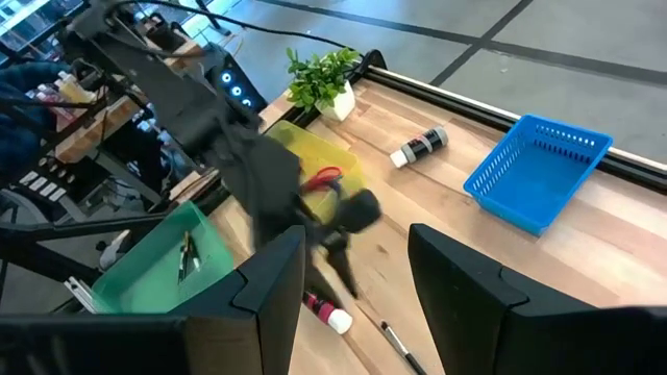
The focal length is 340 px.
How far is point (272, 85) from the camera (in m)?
2.75
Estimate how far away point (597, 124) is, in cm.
136.8
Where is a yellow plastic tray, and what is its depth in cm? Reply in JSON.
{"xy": [320, 155], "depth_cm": 69.2}
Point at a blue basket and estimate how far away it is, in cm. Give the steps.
Pixel: (528, 176)
Edges: (498, 214), (570, 125)
Span in pixels = √((570 - 498)² + (214 - 125)²) = 114 px
Physical span ≈ 15.5 cm
Depth = focal length × physical span / span in pixels = 340 × 15.5 / 114 = 46.2 cm
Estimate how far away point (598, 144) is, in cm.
42.8
